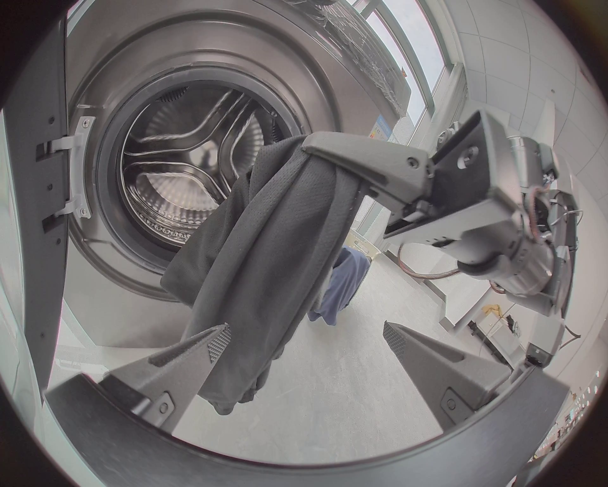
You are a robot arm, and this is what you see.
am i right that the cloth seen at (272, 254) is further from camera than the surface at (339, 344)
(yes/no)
no
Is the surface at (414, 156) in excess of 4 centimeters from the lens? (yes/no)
yes
